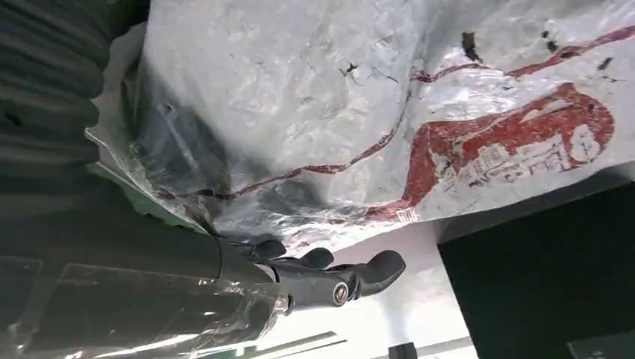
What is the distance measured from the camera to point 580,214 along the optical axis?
0.779 feet

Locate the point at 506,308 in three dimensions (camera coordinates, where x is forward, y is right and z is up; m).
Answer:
(0.230, 0.135, -0.091)

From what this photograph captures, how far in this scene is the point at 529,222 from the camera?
0.252 metres

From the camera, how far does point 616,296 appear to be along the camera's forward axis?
0.680ft

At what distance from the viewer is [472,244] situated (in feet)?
0.863

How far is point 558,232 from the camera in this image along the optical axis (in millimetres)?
242

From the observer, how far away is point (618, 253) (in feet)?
0.721

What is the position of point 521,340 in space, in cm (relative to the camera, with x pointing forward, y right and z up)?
(21.6, 13.7, -10.7)

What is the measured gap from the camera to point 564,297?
219 mm

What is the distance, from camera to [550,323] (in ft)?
0.702

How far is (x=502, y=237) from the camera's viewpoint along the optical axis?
256mm
